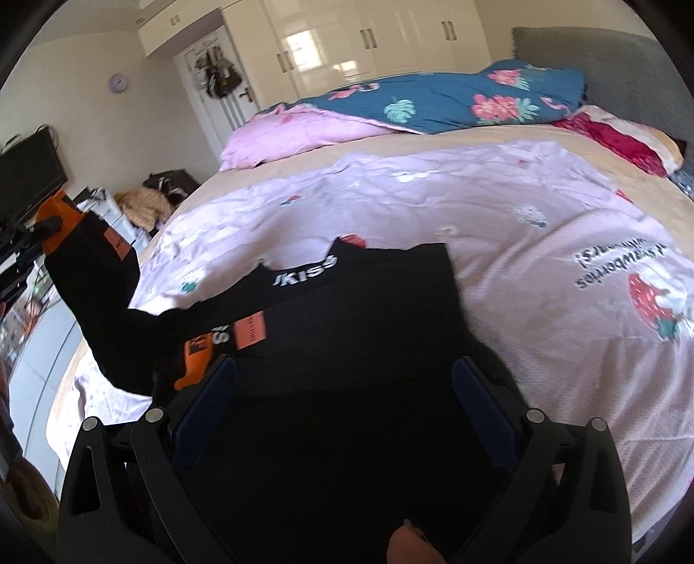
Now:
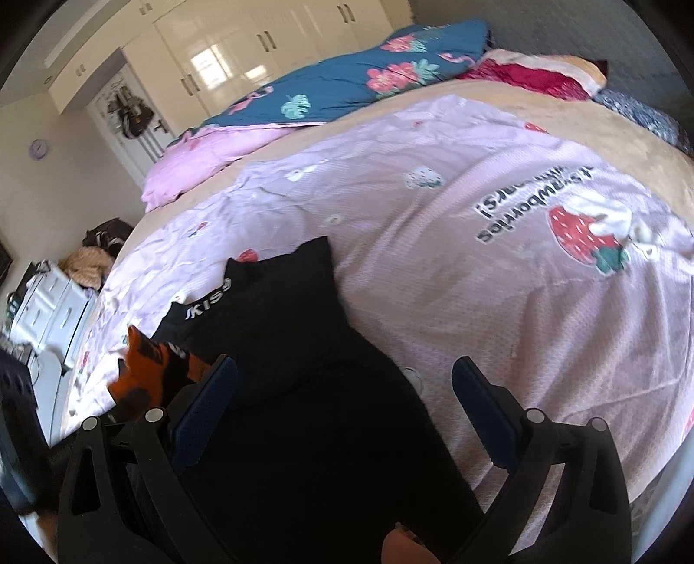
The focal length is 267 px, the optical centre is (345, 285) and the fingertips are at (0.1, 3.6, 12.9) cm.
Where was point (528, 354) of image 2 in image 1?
[608, 387]
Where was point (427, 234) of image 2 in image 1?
[536, 268]
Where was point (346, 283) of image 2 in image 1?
[467, 293]
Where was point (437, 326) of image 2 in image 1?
[544, 349]
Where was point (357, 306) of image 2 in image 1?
[476, 317]
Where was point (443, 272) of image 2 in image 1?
[549, 305]
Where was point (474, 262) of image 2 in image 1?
[572, 303]
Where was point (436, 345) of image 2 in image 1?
[545, 365]
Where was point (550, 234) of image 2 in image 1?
[628, 295]
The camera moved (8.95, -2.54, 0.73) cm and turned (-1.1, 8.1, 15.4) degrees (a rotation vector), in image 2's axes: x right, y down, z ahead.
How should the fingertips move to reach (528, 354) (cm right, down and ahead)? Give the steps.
Match in image 1: (608, 387)
Lens distortion: large, but it has little effect on this depth
With the camera's turn undone = (608, 387) rotated by (1.1, -8.1, -15.4) degrees = (556, 310)
Shift in y = 310 - 354 = -44 px
Pixels from centre = 310 - 285 = 25 px
Depth = (focal length × move down - pixels from centre × move ahead) / shift = (267 × (-2.54) - 25 × 0.73) / (-44) = (-678.18 - 18.25) / (-44) = -696.43 / (-44) = 15.8 cm
Right of the camera ≈ 13.6 cm
Down from the camera ≈ 5.1 cm
From the fingertips = (right, down, depth) - fingertips = (13.6, 5.1, 15.8) - (0.1, 3.6, 12.9) = (13.5, 1.5, 2.9) cm
Is that point where the fingertips would close? no
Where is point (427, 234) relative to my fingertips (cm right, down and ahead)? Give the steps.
Match in image 1: (536, 268)
Lens distortion: too large to triangulate
Depth ≈ 29.1 cm
Right of the camera ≈ 9.4 cm
Down from the camera ≈ -5.8 cm
From the fingertips = (right, down, depth) - fingertips = (9.4, -5.8, 29.1) - (0.1, 3.6, 12.9) = (9.3, -9.4, 16.2) cm
Is that point where the fingertips would close? no
